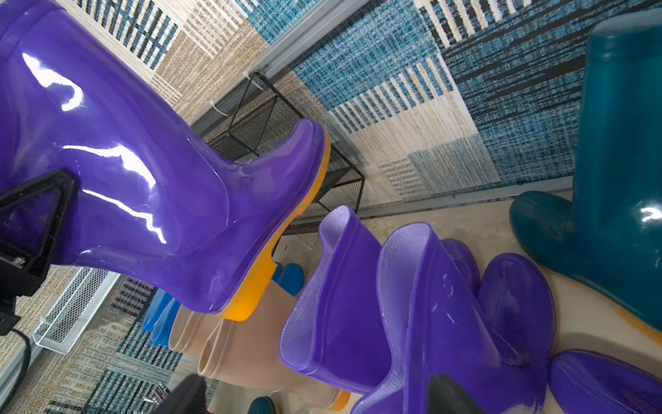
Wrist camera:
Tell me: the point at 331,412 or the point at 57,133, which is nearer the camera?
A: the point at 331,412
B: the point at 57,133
B
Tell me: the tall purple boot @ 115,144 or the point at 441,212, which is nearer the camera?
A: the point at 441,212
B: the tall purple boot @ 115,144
B
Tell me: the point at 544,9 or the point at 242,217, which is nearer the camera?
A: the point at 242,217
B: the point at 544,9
A
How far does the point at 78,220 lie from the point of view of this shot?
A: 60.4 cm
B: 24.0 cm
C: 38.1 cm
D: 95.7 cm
B
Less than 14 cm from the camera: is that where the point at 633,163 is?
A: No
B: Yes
A
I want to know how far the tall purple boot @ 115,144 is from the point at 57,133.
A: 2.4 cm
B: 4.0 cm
B
